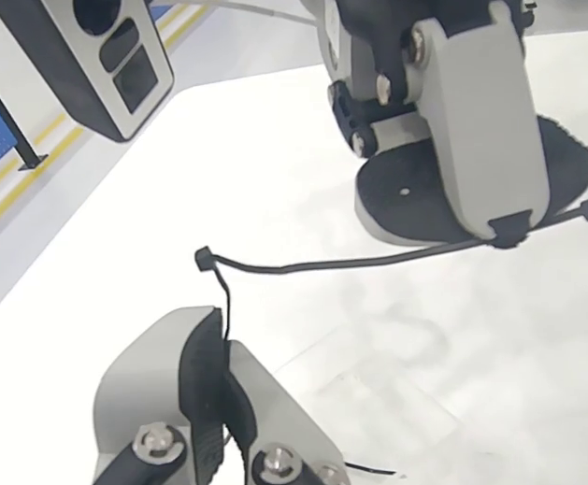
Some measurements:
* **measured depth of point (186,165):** 22in
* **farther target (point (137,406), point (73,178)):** Point (73,178)
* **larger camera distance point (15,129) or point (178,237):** Point (15,129)
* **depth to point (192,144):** 24in
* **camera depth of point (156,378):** 4in
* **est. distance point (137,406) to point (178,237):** 15in
